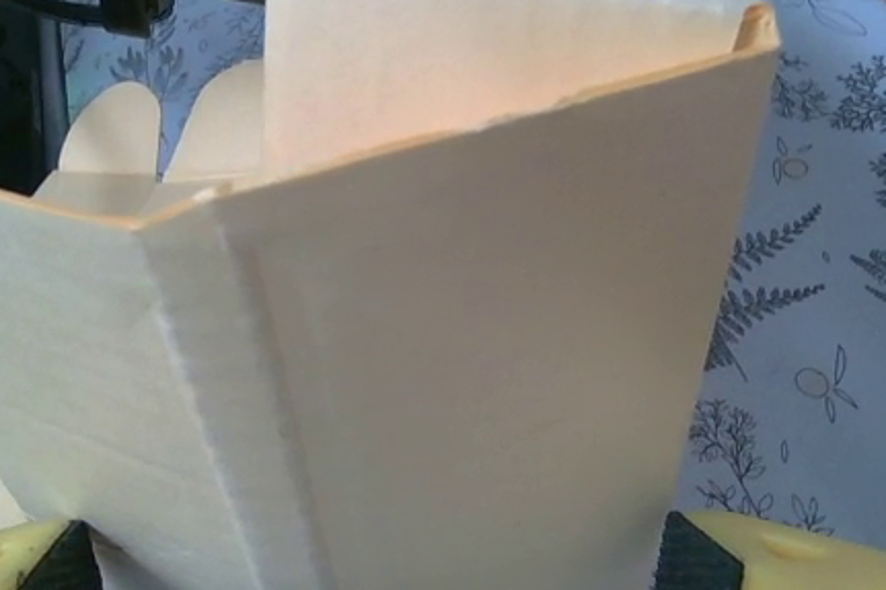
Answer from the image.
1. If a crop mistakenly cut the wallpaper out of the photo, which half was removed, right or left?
right
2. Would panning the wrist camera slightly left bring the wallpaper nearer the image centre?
no
